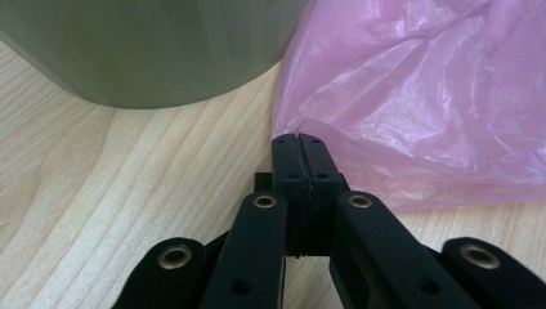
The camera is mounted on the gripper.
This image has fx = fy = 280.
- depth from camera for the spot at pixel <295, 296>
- That's 3.7 inches.
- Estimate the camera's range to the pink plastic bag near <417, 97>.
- It's 4.4 inches away.
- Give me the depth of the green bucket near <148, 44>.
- The green bucket near <148, 44> sits about 3.9 inches away.
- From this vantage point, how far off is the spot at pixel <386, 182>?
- Close to 3.7 inches.
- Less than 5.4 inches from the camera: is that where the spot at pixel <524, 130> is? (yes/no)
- yes
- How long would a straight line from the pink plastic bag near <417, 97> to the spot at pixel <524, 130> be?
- That's roughly 1.5 inches.
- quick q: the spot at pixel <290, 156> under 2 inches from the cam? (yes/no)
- no
